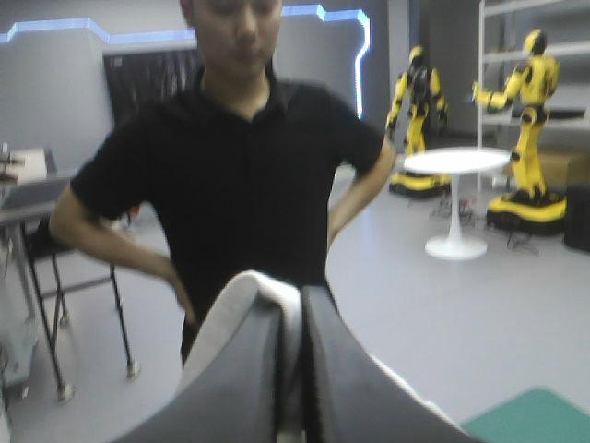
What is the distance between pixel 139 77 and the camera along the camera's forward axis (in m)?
4.067

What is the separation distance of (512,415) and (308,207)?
1.751ft

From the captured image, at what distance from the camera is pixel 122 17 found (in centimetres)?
395.4

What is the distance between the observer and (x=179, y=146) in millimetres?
796

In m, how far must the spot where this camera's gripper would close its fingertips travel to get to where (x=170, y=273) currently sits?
0.814

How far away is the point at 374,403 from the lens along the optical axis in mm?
68

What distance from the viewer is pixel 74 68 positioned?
3.896 m

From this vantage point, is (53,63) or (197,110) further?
(53,63)

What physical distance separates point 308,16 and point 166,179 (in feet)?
12.980

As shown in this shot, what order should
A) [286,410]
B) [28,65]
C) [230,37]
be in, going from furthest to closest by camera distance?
1. [28,65]
2. [230,37]
3. [286,410]

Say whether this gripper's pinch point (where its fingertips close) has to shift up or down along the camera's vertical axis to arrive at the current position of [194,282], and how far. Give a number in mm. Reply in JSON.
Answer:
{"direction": "down", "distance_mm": 131}

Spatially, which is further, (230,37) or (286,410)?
(230,37)

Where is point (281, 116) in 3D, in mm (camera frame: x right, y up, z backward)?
(-18, 152, -843)

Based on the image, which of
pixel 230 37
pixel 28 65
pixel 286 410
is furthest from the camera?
pixel 28 65

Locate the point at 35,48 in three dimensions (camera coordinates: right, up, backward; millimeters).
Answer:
(-2089, 1230, -3765)

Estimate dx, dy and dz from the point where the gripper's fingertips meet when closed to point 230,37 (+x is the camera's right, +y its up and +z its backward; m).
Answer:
(-0.099, 0.293, -0.622)

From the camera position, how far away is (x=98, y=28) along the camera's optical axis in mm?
3906

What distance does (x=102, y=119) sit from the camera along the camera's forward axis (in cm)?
405.3

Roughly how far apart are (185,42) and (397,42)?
2.108 meters

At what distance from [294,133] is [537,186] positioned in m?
2.939

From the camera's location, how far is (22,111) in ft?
12.513

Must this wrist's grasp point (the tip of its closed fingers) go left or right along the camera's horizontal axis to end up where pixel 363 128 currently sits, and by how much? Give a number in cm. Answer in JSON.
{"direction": "right", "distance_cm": 14.6}

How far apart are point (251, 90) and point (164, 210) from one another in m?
0.270

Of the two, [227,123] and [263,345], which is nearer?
[263,345]

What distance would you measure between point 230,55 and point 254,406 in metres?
0.747

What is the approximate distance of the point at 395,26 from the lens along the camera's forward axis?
464.4 centimetres

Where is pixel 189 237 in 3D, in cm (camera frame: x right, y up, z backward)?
(-18.8, -7.2, -84.3)
